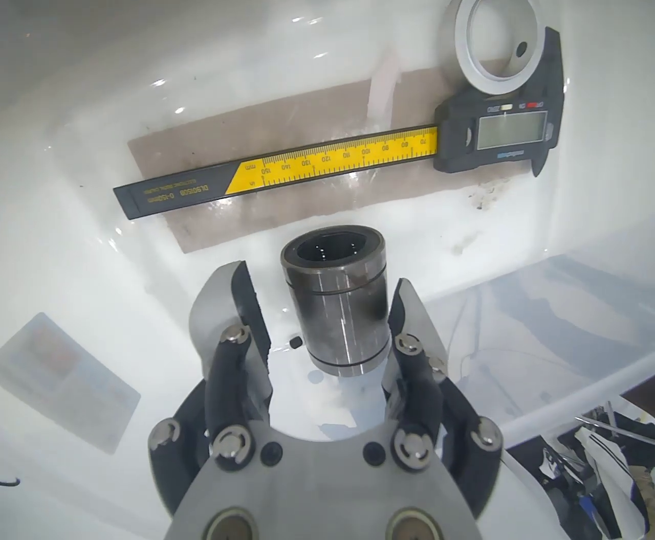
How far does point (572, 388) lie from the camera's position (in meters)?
0.10

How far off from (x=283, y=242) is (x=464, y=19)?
0.13m

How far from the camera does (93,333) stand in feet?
0.50

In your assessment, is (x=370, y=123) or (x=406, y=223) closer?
(x=370, y=123)

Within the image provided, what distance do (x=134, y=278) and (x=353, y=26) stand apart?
0.561ft

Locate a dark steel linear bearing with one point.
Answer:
[334,286]

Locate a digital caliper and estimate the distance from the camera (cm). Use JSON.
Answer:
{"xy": [332, 159], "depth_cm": 11.9}

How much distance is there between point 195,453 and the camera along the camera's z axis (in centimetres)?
6.8

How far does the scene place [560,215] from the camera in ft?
0.54

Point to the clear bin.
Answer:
[102, 61]

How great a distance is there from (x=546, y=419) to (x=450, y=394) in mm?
57

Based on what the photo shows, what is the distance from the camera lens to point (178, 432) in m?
0.07

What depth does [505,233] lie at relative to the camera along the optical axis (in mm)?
164

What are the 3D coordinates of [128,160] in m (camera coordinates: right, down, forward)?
(-0.092, -0.057, 0.112)

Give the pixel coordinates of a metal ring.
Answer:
[495,46]

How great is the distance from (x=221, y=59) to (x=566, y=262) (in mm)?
258

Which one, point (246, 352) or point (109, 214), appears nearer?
point (246, 352)

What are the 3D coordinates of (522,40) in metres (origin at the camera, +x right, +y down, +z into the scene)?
(0.097, -0.115, 0.103)

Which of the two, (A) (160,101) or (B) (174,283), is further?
(B) (174,283)

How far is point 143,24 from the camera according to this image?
8.8cm

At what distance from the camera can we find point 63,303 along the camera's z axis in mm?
140
